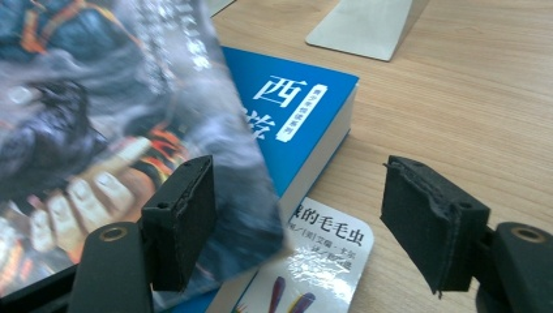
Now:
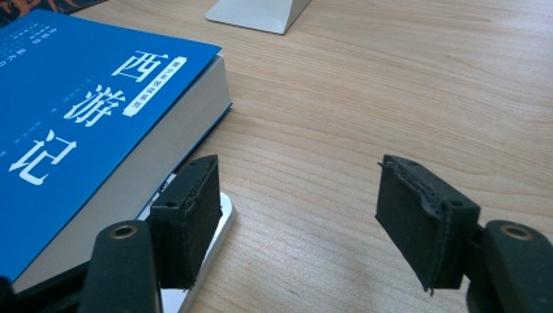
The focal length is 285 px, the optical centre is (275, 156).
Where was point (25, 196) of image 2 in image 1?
hidden
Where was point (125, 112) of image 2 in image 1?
[279, 137]
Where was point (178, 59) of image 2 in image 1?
[317, 86]
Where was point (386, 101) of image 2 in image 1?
[515, 135]
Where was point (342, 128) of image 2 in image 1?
[470, 161]
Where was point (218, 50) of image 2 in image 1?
[356, 80]
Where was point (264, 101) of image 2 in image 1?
[380, 128]
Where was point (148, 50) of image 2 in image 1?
[283, 75]
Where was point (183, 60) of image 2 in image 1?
[323, 88]
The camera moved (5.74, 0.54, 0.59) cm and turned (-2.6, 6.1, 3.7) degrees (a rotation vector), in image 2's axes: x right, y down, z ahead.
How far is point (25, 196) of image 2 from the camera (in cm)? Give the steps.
Same point in image 1: hidden, so can't triangulate
Depth by eye ≈ 11.2 cm
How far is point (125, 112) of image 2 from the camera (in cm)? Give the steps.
Same point in image 1: (279, 137)
Lens distortion: small
Without the rotation = (279, 137) rotated by (2.6, -6.1, -3.7) degrees = (247, 125)
Shift in x = 247 − 125 = 122 px
Pixels from centre = 247 − 275 = -28 px
Depth = (focal length × move right − pixels from centre × move ahead) / shift = (285 × 5.74 − (-28) × 0.59) / 122 = (1635.9 − (-16.52)) / 122 = 1652.42 / 122 = 13.5 cm
